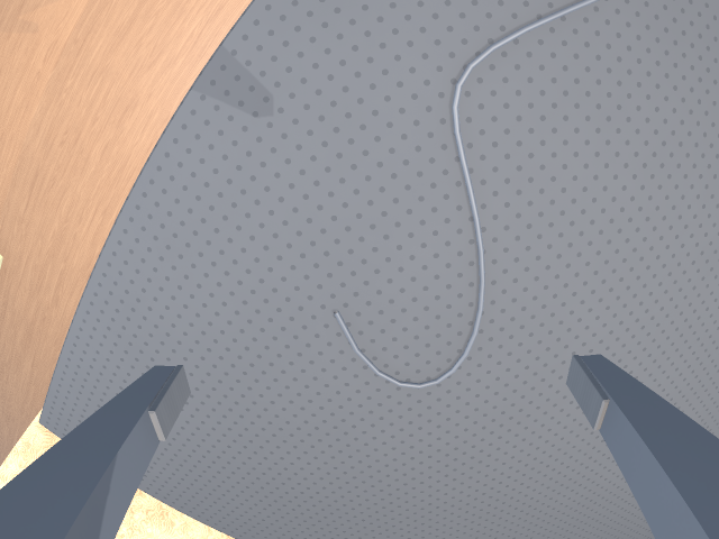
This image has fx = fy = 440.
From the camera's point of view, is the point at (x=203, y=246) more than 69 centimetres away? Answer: no
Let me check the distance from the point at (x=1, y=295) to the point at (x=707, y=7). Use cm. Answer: 202.6 centimetres
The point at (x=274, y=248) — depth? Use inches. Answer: 11.3 inches
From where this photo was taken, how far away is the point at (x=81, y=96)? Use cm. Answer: 104.2 centimetres
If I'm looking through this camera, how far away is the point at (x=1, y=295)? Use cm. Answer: 134.8 centimetres
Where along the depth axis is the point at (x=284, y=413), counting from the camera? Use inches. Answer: 13.9 inches
